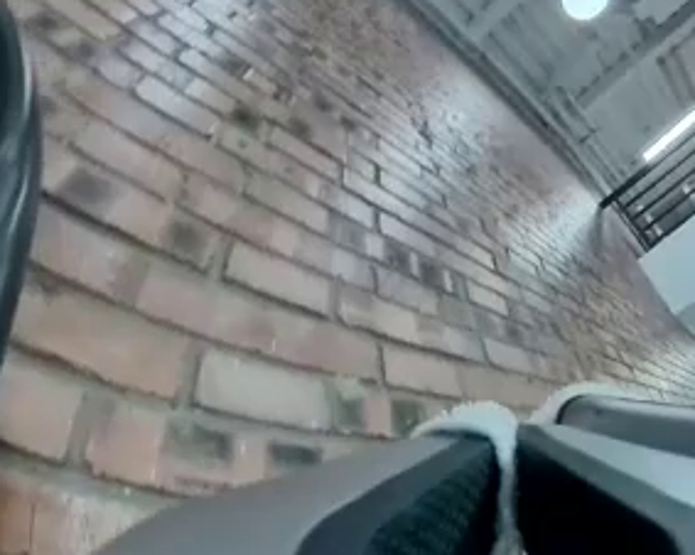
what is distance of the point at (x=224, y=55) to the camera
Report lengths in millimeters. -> 583 millimeters
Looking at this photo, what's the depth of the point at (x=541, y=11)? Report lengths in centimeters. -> 334.9 centimeters
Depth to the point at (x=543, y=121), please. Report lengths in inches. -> 163.5 inches
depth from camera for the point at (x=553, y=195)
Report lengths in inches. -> 65.2 inches
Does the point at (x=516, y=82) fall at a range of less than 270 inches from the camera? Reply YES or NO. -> YES
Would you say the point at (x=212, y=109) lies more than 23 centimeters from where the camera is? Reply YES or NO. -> YES
